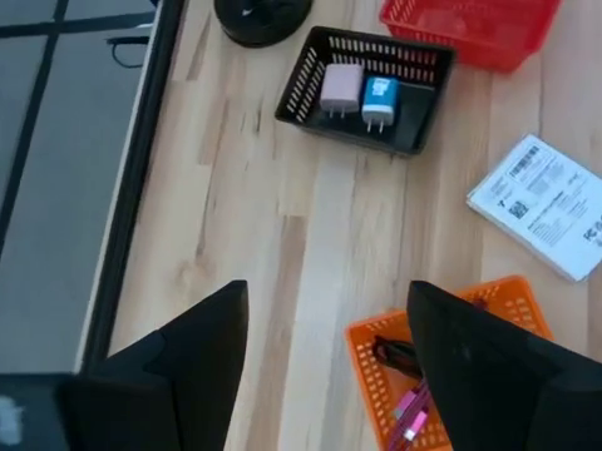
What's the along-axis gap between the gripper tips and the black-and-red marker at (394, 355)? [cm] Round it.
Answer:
21cm in the pointing direction.
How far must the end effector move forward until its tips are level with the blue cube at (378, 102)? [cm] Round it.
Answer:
Roughly 34cm ahead of the tips.
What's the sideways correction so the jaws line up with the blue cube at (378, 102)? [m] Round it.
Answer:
It's 0.07m to the right.
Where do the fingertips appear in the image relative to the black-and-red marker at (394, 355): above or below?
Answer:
In the image, the fingertips are above the black-and-red marker at (394, 355).
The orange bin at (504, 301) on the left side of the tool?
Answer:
Nope
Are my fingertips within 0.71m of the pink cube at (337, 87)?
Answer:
Yep
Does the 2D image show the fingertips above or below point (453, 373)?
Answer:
In the 2D image, the fingertips are above point (453, 373).
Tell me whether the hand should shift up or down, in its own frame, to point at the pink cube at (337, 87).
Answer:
Move the gripper up.
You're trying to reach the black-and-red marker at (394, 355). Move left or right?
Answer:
I'm going with right.
